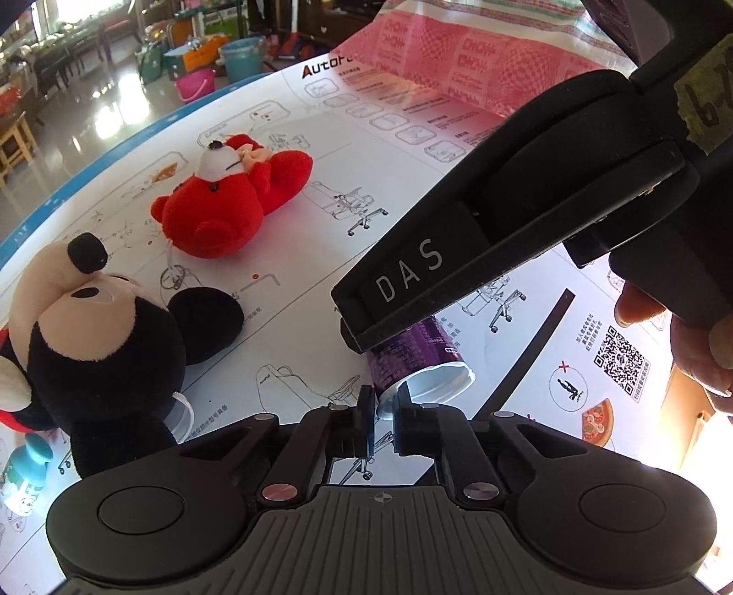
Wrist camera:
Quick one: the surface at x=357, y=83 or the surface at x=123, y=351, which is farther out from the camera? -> the surface at x=357, y=83
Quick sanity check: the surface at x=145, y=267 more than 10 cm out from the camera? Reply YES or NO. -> YES
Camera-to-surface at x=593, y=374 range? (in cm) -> 20 cm
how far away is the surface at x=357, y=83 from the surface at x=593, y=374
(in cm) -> 43 cm
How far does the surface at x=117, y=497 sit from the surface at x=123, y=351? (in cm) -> 9 cm
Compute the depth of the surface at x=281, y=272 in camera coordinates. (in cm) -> 22 cm
